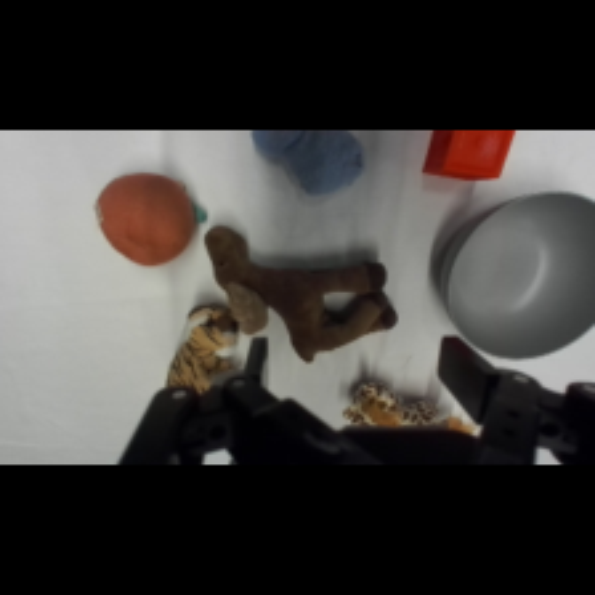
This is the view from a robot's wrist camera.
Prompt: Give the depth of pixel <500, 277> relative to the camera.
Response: I'd estimate 38.6 cm.

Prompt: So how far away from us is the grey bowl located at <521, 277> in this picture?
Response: Maybe 38.6 cm.

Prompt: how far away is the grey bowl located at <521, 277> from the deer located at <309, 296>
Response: 26.2 cm or so.

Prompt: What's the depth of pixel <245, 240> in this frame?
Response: 37.4 cm.

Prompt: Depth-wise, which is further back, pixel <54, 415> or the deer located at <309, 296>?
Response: Pixel <54, 415> is further.

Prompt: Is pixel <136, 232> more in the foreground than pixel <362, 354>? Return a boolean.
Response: True

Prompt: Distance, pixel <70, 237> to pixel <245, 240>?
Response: It's about 20.3 cm.

